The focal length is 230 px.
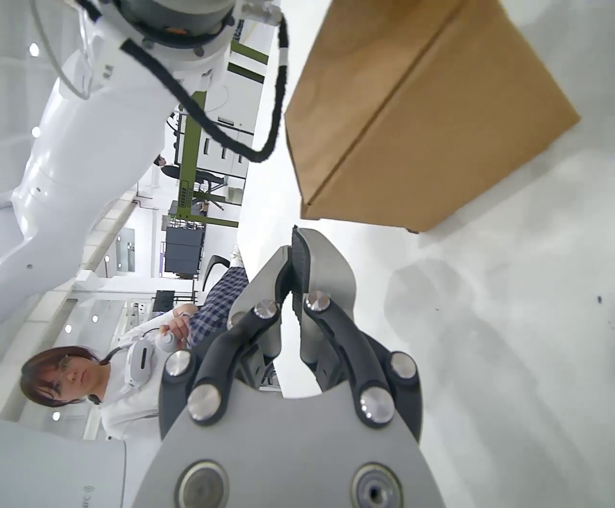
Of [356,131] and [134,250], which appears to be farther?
[134,250]

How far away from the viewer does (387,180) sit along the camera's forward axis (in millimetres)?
90

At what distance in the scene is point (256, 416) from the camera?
0.055 metres

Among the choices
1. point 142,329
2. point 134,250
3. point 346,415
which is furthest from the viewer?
point 134,250

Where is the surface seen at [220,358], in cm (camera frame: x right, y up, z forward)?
(-2.2, -3.3, 6.6)

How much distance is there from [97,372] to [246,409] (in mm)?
1068

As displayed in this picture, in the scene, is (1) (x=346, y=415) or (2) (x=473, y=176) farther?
(2) (x=473, y=176)

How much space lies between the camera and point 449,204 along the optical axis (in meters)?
0.109

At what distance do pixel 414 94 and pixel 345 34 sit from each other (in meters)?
0.049

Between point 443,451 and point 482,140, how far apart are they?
15.2cm

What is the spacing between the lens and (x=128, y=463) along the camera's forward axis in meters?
0.286

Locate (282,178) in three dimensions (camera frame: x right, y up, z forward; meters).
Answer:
(-0.022, 0.105, 0.358)

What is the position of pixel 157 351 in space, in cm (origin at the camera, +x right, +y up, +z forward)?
(-51.1, -39.0, 82.7)

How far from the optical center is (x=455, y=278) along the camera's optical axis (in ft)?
0.375

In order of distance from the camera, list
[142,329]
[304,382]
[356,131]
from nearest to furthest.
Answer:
[356,131]
[304,382]
[142,329]

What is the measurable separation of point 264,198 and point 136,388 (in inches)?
33.23

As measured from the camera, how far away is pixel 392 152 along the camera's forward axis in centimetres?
7.9

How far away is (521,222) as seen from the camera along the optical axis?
0.089m

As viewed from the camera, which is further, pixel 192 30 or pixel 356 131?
pixel 192 30

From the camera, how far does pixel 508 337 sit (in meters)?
0.090

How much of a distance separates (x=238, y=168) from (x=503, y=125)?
6.003 feet

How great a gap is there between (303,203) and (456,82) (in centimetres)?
6.7

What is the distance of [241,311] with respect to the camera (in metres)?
0.087
